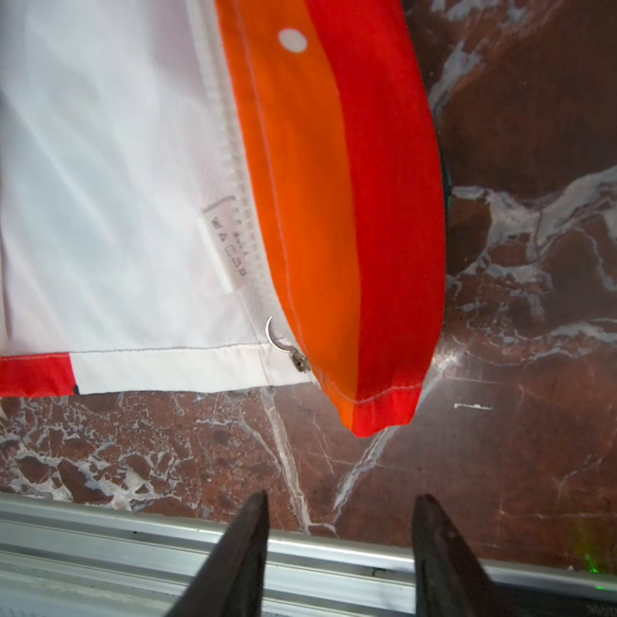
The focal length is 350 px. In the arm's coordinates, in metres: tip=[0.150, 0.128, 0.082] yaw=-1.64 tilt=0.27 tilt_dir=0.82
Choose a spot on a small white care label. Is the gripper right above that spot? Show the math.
Small white care label: at (223, 246)
Where the gripper would land: (353, 424)
Error right in the image ≈ -0.064 m
Error up in the image ≈ 0.056 m
Image right, in the arm's axes = (cos(yaw), sin(yaw)) = (cos(-1.64), sin(-1.64)) = (-0.069, -0.998)
Image up, in the arm's axes = (-sin(yaw), cos(yaw)) = (0.998, -0.069)
Move = error right × image right + error up × image up = -0.064 × (-0.069, -0.998) + 0.056 × (0.998, -0.069) = (0.060, 0.060) m
New position = tip + move = (0.150, 0.128) + (0.060, 0.060) = (0.210, 0.188) m
Length of the move = √(0.060² + 0.060²) = 0.085 m
Lined up (within 0.02 m)? 0.085 ≥ 0.02, so no
